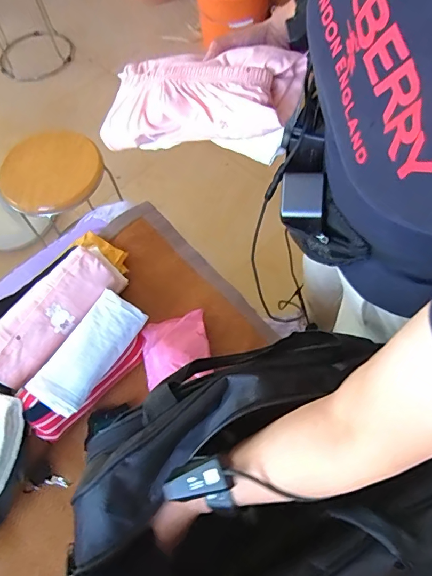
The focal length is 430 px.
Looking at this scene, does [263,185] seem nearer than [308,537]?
No

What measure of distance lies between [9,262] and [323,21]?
5.423 feet

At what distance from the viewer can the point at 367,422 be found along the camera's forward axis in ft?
1.007

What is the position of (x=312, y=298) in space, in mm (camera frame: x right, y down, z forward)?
(242, 27, 1067)

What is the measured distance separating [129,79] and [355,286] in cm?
39.6

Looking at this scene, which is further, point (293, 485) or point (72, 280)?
point (72, 280)

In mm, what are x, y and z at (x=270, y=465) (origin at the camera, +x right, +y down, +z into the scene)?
(51, 165, 395)

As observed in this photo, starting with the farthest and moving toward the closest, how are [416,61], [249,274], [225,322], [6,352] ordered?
[249,274]
[225,322]
[6,352]
[416,61]

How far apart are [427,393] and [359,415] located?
0.075 meters

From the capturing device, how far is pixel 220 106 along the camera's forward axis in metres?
0.471

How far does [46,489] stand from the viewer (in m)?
0.737

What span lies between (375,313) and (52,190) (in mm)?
903

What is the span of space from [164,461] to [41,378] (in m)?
0.315

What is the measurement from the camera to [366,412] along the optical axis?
304mm

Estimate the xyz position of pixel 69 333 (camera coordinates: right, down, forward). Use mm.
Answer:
(-262, 81, 762)

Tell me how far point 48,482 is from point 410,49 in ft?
2.583

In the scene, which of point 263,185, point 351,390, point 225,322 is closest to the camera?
point 351,390

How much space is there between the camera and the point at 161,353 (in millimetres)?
743

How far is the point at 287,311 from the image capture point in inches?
43.73

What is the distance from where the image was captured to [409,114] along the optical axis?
235 mm

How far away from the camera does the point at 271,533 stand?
0.503 meters

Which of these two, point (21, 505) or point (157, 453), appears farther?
point (21, 505)

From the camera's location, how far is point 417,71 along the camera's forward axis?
231 mm
